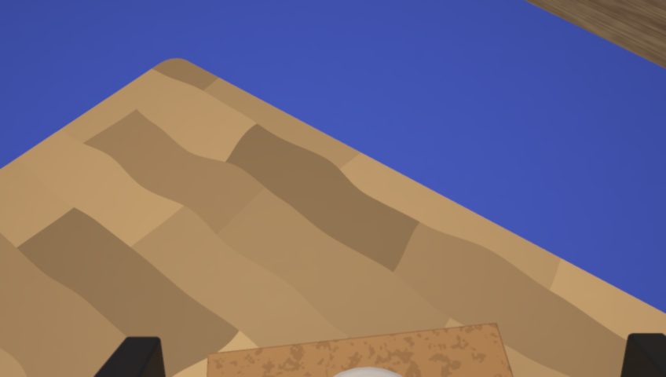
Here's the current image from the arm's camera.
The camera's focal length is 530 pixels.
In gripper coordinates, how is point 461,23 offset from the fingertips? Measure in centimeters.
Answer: Right 7.0 cm, then up 6.5 cm, then forward 28.2 cm
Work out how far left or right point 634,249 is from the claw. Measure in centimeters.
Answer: Right 12.3 cm
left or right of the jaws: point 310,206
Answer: Left
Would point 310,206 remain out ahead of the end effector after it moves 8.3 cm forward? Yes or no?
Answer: Yes
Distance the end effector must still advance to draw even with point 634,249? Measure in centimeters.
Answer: 12.9 cm
